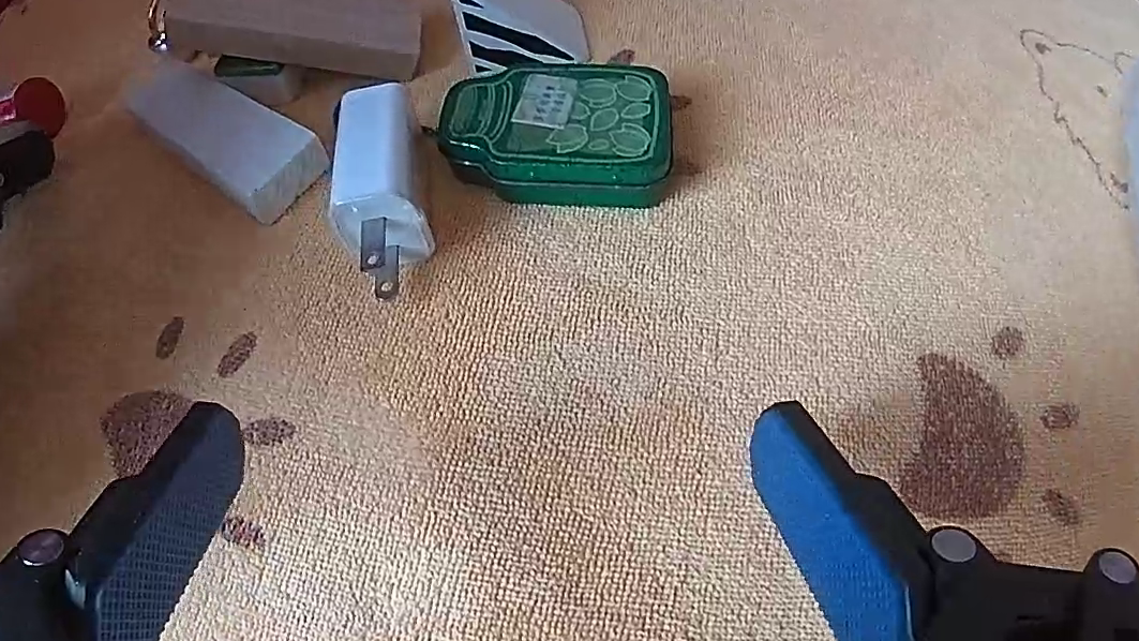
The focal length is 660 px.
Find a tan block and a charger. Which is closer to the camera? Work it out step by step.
Tan block: pixel (295, 24), depth ~ 20.9 cm
Charger: pixel (375, 163), depth ~ 16.5 cm
Depths: 16.5 < 20.9
Answer: charger
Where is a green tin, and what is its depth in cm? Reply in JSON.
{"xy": [563, 131], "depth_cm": 17.9}
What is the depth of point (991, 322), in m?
0.145
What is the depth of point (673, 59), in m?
0.219
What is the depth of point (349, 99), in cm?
18.2
